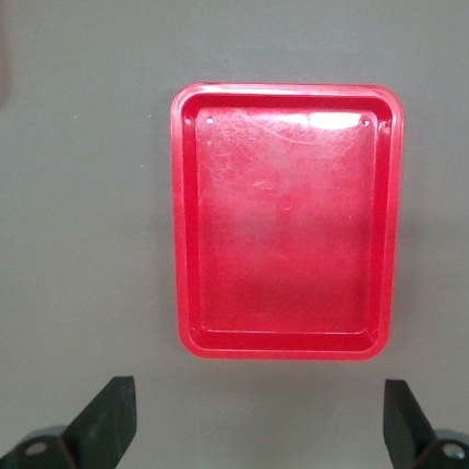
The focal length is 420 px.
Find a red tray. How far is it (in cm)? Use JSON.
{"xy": [287, 220], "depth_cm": 52.6}
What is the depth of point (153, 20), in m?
0.480
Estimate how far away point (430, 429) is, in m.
0.116
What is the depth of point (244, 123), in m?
0.503
